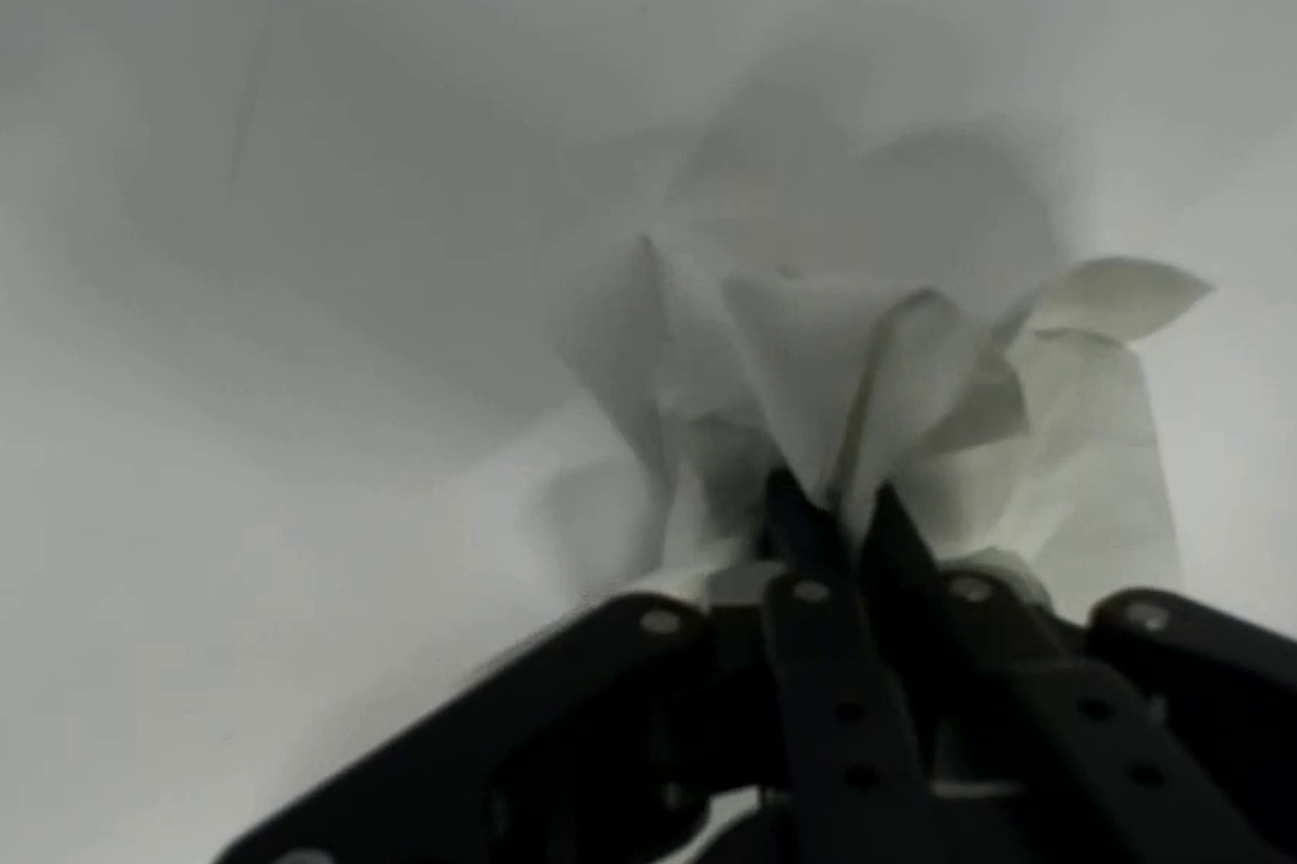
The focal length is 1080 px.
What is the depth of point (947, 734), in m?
0.122
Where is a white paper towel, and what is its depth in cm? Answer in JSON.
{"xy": [833, 375], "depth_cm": 14.8}
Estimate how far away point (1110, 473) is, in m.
0.175
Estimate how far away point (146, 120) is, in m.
0.150
